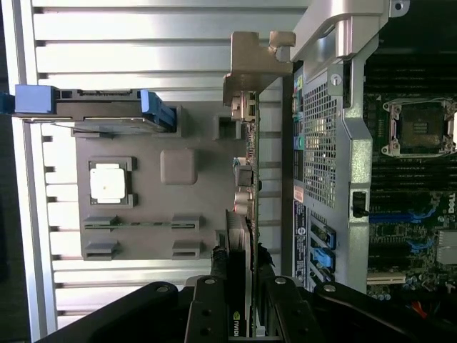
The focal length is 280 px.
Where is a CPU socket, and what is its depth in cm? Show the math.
Position in the image: (421, 121)
Edge pixels: (419, 98), (419, 157)
Apparent span = 157 - 98 = 59 px
True span: about 7.5 cm
Depth = focal length * true span / apparent span = 280 * 7.5 / 59 = 35.6 cm
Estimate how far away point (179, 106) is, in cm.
32.1
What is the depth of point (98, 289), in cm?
38.4
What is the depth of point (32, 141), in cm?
36.4
